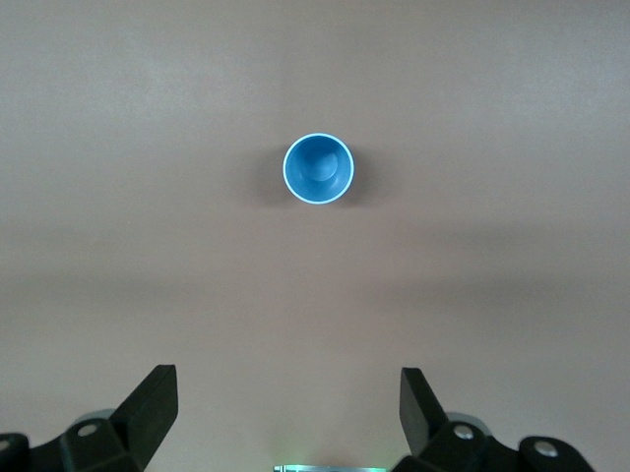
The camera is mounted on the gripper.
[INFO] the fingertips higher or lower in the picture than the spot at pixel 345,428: higher
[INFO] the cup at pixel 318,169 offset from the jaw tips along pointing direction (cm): 37.6
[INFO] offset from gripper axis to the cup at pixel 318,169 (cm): right 1.6, up 11.0
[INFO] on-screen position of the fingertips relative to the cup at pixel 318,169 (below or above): below
